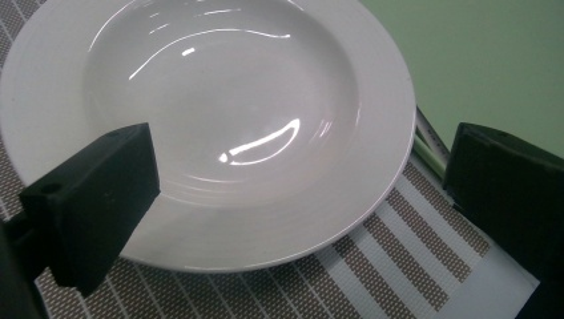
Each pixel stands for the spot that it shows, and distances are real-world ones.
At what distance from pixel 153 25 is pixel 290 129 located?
110 millimetres

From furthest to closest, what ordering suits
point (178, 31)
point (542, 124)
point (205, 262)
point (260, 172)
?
point (542, 124) > point (178, 31) > point (260, 172) > point (205, 262)

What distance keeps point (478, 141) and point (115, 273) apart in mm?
158

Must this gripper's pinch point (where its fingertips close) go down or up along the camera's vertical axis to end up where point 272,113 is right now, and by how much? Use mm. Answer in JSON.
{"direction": "up", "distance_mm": 24}

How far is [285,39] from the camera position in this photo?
0.20m

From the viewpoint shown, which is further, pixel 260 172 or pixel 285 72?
pixel 285 72

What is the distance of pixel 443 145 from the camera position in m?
0.20

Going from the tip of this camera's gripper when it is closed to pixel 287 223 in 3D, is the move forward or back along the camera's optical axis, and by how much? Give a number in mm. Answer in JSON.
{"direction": "forward", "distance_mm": 23}

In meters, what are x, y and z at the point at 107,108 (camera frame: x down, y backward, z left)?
(-0.028, -0.156, 0.095)

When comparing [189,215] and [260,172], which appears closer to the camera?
[189,215]

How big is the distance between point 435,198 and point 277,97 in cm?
11.9

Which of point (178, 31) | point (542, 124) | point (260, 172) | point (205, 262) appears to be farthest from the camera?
point (542, 124)

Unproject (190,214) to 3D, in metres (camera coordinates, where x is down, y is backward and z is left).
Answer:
(0.024, -0.128, 0.041)

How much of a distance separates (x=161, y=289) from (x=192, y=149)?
0.07m

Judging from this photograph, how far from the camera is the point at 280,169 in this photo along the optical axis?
165 mm

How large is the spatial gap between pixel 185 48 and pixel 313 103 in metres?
0.09

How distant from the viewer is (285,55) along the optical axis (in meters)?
0.20

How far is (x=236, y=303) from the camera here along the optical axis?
13.9cm

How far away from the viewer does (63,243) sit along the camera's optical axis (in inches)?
2.20

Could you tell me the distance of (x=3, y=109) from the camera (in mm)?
129

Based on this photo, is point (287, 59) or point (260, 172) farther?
point (287, 59)

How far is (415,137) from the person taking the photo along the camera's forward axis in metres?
0.19

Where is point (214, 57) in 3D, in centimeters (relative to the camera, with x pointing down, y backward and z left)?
(-6.8, -19.2, 4.5)

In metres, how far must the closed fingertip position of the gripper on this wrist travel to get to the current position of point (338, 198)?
0.05

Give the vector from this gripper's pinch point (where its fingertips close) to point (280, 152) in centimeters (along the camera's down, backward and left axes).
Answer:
(0.0, -6.3, 0.6)

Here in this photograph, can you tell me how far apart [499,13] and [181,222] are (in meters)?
0.33

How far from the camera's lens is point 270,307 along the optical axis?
0.14 meters
